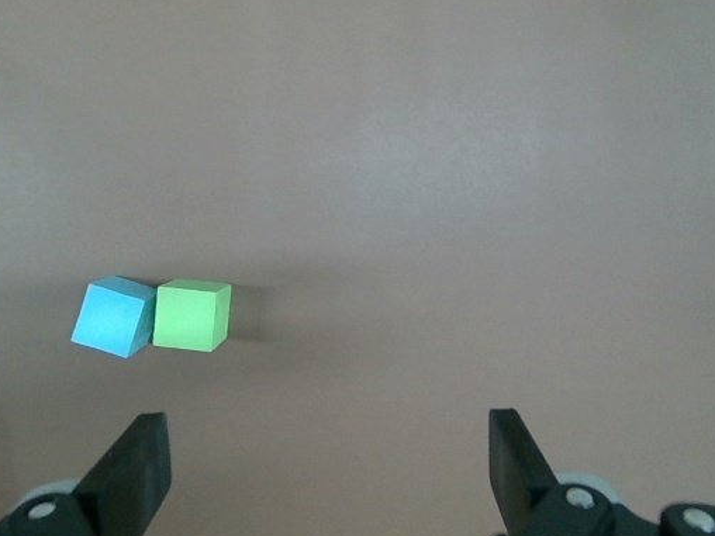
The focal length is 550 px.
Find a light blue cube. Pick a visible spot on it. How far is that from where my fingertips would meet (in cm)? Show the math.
Where the fingertips would meet: pixel (330, 418), depth ≈ 16.4 cm
Light blue cube: pixel (114, 324), depth ≈ 53.9 cm
Forward = object depth - fingertip depth = 53.9 - 16.4 = 37.5 cm
Right of the fingertips ≈ -23.9 cm
Down from the fingertips ≈ 4.4 cm
Distance = √(forward² + right² + down²) = √(37.5² + (-23.9)² + 4.4²) = 44.7 cm
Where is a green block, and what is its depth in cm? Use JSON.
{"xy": [192, 308], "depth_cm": 53.8}
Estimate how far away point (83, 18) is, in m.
0.589
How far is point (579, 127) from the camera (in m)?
0.606
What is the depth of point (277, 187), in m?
0.599
